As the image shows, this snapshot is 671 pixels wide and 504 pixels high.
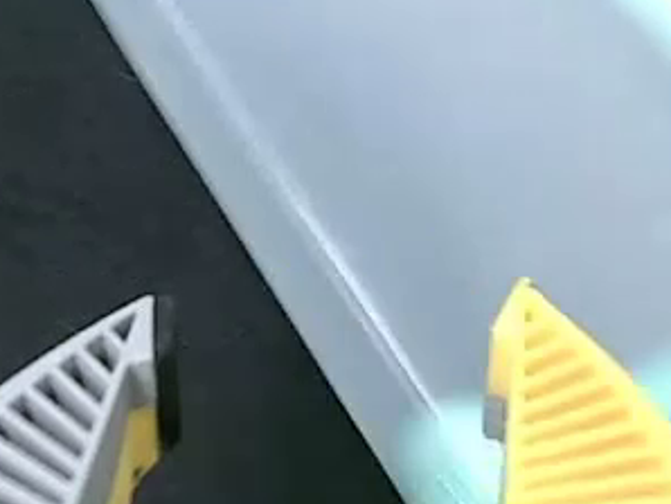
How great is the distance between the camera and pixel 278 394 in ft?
0.677

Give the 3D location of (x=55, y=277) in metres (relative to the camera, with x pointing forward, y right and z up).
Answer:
(0.221, -0.062, -0.006)

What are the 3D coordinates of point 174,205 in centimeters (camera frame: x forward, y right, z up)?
(23.2, -3.7, 1.1)

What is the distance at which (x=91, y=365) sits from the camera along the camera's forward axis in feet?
0.386

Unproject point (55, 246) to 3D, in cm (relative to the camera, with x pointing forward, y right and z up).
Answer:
(22.5, -6.3, 0.1)

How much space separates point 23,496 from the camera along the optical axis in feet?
0.320

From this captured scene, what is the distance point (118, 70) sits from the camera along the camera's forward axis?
0.255 metres

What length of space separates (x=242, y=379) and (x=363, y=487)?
32 millimetres

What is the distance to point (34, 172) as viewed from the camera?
23.6cm

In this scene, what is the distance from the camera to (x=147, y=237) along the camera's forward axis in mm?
227

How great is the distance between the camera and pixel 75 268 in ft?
0.729

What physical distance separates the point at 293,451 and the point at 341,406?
13mm

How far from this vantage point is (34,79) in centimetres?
25.2

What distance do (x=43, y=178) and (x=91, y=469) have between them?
14.5 cm

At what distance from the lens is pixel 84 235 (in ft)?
0.745

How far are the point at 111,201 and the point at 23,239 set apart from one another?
22 millimetres
